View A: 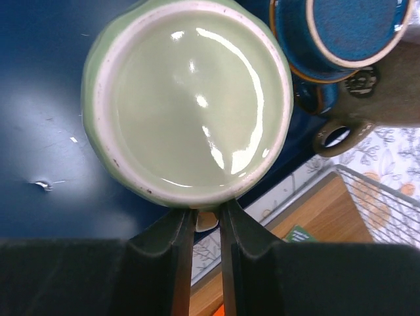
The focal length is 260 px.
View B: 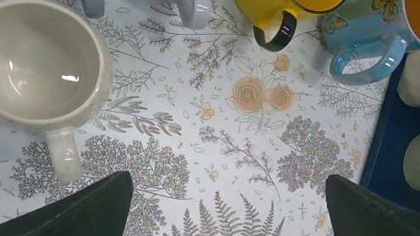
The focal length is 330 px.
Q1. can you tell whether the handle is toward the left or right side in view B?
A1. left

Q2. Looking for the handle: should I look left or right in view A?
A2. right

